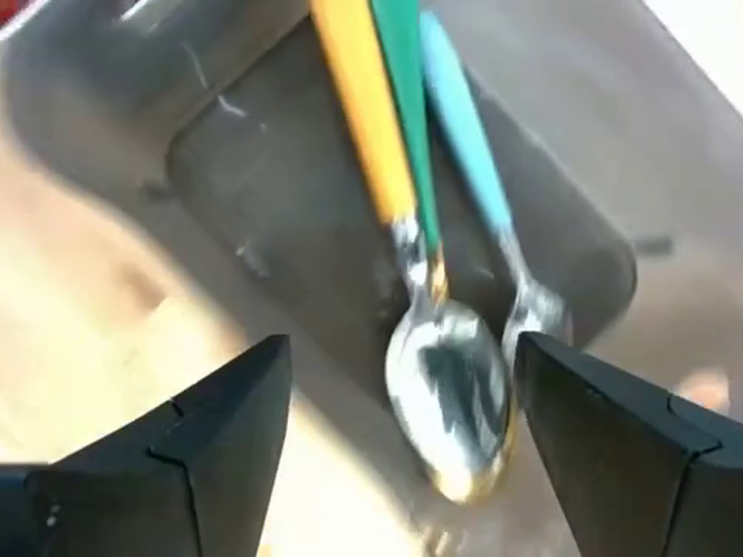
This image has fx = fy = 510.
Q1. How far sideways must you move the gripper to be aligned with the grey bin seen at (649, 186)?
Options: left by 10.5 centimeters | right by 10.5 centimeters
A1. right by 10.5 centimeters

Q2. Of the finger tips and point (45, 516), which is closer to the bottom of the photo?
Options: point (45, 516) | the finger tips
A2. point (45, 516)

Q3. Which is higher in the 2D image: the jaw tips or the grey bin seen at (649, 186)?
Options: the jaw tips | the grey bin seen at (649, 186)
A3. the grey bin seen at (649, 186)

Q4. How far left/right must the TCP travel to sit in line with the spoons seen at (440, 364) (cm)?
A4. right by 1.5 centimeters

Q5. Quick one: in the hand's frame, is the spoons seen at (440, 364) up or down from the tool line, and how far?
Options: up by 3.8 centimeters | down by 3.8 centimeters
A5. down by 3.8 centimeters

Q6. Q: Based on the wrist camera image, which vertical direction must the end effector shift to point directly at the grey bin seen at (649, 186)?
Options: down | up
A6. up

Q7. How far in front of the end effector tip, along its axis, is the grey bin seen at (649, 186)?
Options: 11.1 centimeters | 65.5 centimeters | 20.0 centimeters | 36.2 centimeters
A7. 11.1 centimeters

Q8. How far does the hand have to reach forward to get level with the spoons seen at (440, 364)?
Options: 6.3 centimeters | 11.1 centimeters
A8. 6.3 centimeters

